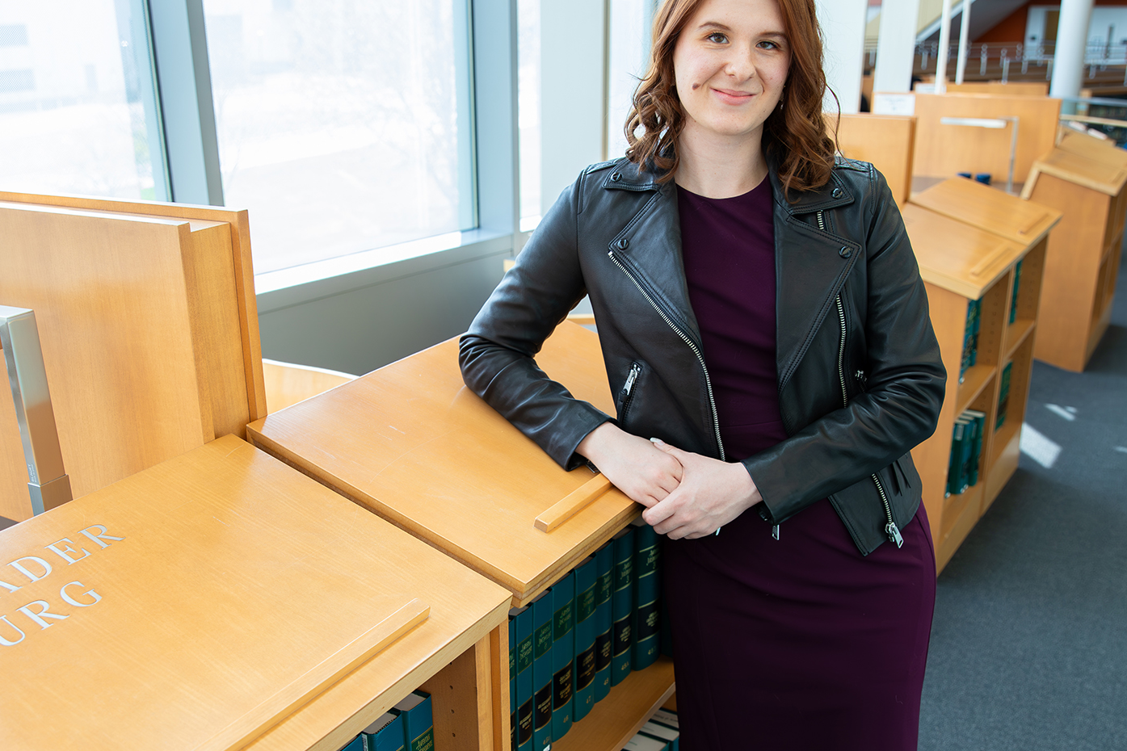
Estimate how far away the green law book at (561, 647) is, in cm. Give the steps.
Opposite edges: (563, 576), (562, 737)
True span ≈ 25.1 cm
Span in pixels = √((563 - 562)² + (737 - 576)²) = 161 px
Focal length ≈ 1000 px
Depth = focal length · true span / span in pixels = 1000 · 25.1 / 161 = 155.9 cm
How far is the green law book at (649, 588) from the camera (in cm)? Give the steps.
Opposite edges: (647, 524), (645, 668)
True span ≈ 25.5 cm
Span in pixels = √((647 - 645)² + (668 - 524)²) = 144 px
Depth = focal length · true span / span in pixels = 1000 · 25.5 / 144 = 177.1 cm
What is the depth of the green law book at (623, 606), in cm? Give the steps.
Opposite edges: (623, 530), (621, 681)
True span ≈ 25.6 cm
Span in pixels = √((623 - 621)² + (681 - 530)²) = 151 px
Depth = focal length · true span / span in pixels = 1000 · 25.6 / 151 = 169.5 cm
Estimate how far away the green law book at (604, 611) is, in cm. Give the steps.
Opposite edges: (604, 545), (602, 699)
True span ≈ 25.4 cm
Span in pixels = √((604 - 602)² + (699 - 545)²) = 154 px
Depth = focal length · true span / span in pixels = 1000 · 25.4 / 154 = 164.9 cm
